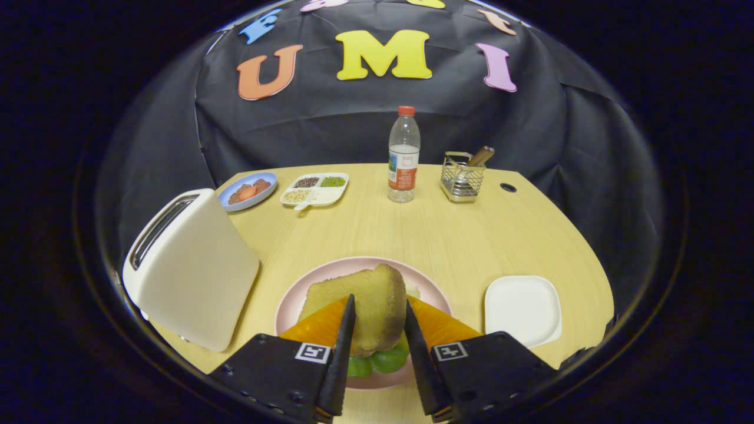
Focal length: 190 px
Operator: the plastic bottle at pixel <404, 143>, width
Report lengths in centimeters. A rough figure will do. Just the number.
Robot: 6
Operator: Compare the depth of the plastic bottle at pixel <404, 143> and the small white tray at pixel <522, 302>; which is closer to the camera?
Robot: small white tray
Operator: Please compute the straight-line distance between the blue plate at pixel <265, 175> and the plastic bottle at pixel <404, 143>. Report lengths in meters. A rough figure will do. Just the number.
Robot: 0.47
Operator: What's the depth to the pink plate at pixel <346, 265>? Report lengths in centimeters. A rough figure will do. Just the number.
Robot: 26
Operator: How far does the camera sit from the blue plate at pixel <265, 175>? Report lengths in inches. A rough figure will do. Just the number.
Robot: 21
